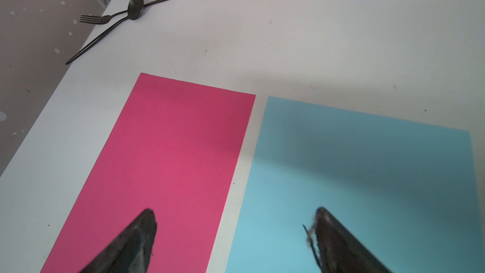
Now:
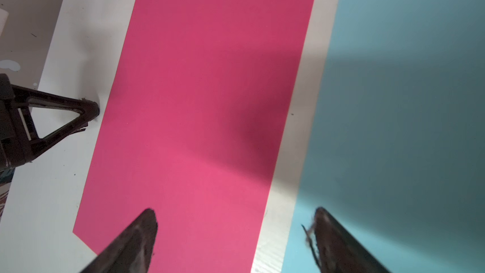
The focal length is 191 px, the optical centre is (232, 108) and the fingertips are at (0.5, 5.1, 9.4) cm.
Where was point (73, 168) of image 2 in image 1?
[47, 219]
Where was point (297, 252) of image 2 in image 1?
[240, 265]
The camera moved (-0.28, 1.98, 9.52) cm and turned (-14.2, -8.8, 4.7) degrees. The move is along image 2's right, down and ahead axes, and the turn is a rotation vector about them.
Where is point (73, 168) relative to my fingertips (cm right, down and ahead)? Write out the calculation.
In image 1: (47, 219)
Lens distortion: small
With the camera's turn undone = (47, 219) rotated by (14.2, 8.8, -4.7) degrees = (117, 165)
Disparity in x = 117 - 73 = 44 px
Pixels from centre = 117 - 232 = -115 px
Depth = (focal length * move right - pixels from centre * move ahead) / disparity = (191 * (-0.28) - (-115) * 9.52) / 44 = (-53.48 - (-1094.8)) / 44 = 1041.32 / 44 = 23.7 cm
Right of the camera: about -19.8 cm
Down from the camera: about 6.9 cm
Offset = (right, down, depth) - fingertips = (-19.8, 6.9, 23.7) - (0.5, 5.1, 9.4) = (-20.3, 1.8, 14.3) cm
Between the fingers? no
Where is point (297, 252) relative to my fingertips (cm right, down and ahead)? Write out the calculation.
In image 1: (240, 265)
Lens distortion: small, but non-square pixels can throw off triangulation
Depth by eye: about 13.1 cm
Right of the camera: about 4.5 cm
Down from the camera: about 9.2 cm
Offset = (right, down, depth) - fingertips = (4.5, 9.2, 13.1) - (0.5, 5.1, 9.4) = (4.0, 4.1, 3.7) cm
Between the fingers? no
